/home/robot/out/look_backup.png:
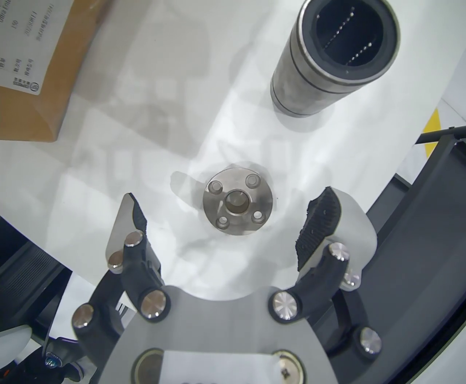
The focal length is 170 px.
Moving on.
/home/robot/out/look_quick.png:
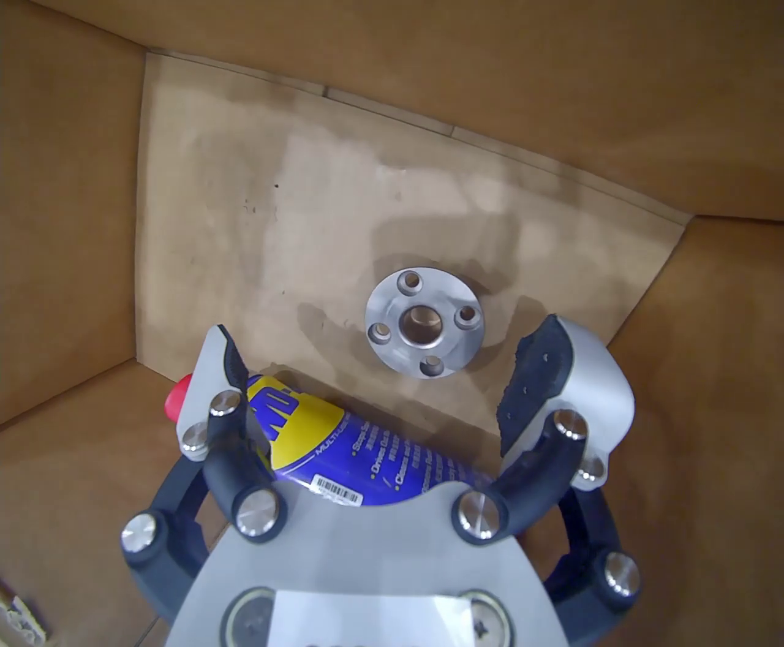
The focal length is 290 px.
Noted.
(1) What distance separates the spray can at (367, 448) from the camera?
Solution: 5.9 inches
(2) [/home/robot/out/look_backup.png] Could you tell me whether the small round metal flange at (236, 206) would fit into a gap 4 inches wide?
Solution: yes
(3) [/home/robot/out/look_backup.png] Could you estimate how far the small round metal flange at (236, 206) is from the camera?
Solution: 5.6 inches
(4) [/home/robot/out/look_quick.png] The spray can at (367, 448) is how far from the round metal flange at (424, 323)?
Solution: 2.8 inches
